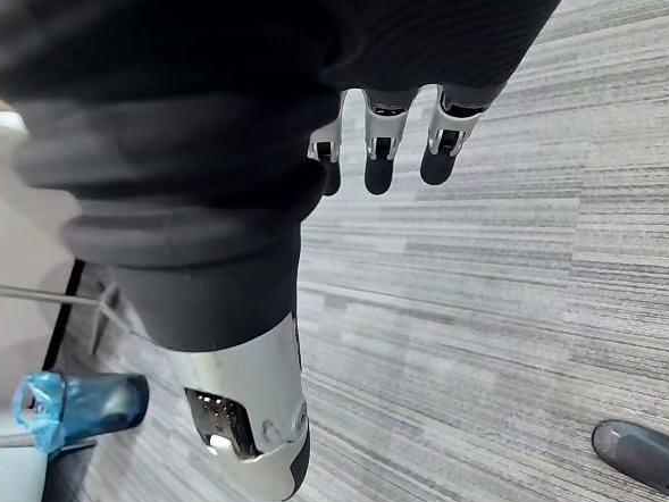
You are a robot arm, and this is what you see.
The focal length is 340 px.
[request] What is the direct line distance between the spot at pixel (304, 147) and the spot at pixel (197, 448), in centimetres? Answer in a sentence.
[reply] The segment joining the spot at pixel (304, 147) and the spot at pixel (197, 448) has a length of 107.9 centimeters.
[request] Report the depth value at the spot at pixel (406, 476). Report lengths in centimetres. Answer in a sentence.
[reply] In this image, the depth of the spot at pixel (406, 476) is roughly 58.4 centimeters.
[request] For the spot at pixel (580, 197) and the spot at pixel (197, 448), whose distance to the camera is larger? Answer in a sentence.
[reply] Of the spot at pixel (580, 197) and the spot at pixel (197, 448), the one with the larger depth is the spot at pixel (197, 448).
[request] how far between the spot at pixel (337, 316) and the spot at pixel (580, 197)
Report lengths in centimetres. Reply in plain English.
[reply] Straight-line distance, the spot at pixel (337, 316) to the spot at pixel (580, 197): 48.9 centimeters.
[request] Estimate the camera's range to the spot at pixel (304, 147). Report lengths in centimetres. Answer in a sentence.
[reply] Measured from the camera, the spot at pixel (304, 147) is 6.1 centimeters away.
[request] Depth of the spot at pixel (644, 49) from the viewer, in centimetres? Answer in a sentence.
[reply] The spot at pixel (644, 49) lies at roughly 54.7 centimeters from the camera.
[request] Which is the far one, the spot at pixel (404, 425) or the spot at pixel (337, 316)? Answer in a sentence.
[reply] Of the spot at pixel (404, 425) and the spot at pixel (337, 316), the one sitting further away is the spot at pixel (337, 316).
